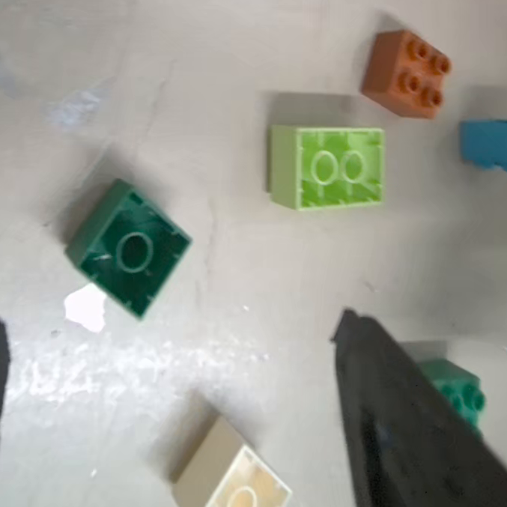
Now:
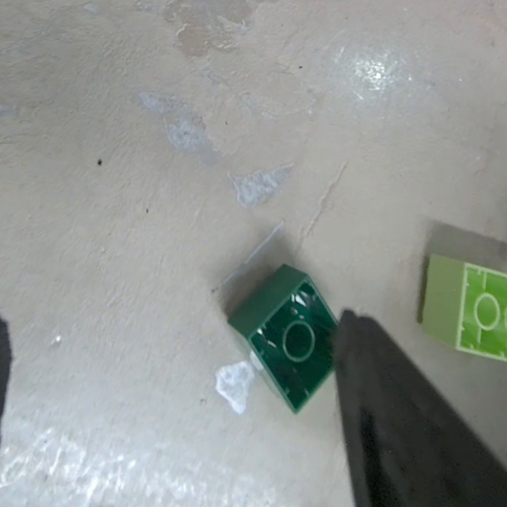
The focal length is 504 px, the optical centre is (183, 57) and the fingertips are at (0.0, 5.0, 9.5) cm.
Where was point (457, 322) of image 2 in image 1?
[296, 186]
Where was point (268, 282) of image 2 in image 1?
[103, 201]
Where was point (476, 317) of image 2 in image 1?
[315, 175]
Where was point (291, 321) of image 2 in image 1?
[124, 234]
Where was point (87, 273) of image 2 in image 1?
out of view
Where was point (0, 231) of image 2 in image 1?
out of view
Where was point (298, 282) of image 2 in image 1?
[124, 195]
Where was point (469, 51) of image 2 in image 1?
out of view
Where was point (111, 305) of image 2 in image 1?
out of view
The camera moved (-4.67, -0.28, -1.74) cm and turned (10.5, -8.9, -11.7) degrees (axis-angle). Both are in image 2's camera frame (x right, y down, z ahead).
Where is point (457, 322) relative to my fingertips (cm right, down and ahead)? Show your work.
In image 1: (296, 186)
Lens distortion: small
Corrected for the turn = (296, 186) rotated by (-10.5, 8.9, 11.7) degrees = (351, 331)
Disparity in x = 351 - 457 = -106 px
Pixels from centre = 351 - 183 = 168 px
Depth = (focal length · move right - pixels from centre · move ahead) / disparity = (504 · (-4.67) - 168 · (-1.74)) / (-106) = (-2353.68 - (-292.32)) / (-106) = -2061.36 / (-106) = 19.4 cm
Right of the camera ≈ 10.6 cm
Down from the camera ≈ 9.6 cm
Offset = (right, down, depth) - fingertips = (10.6, 9.6, 19.4) - (0.0, 5.0, 9.5) = (10.6, 4.6, 9.9) cm
Between the fingers? no
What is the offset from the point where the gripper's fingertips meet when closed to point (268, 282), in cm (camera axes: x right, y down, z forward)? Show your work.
In image 1: (103, 201)
Lens distortion: small
Corrected for the turn = (103, 201) rotated by (-10.5, 8.9, 11.7) degrees = (140, 291)
Disparity in x = 140 - 268 = -128 px
Pixels from centre = 140 - 183 = -43 px
Depth = (focal length · move right - pixels from centre · move ahead) / disparity = (504 · (-4.67) - (-43) · (-1.74)) / (-128) = (-2353.68 - 74.82) / (-128) = -2428.5 / (-128) = 19.0 cm
Right of the camera ≈ 3.2 cm
Down from the camera ≈ 7.9 cm
Offset = (right, down, depth) - fingertips = (3.2, 7.9, 19.0) - (0.0, 5.0, 9.5) = (3.2, 2.9, 9.5) cm
Between the fingers? no
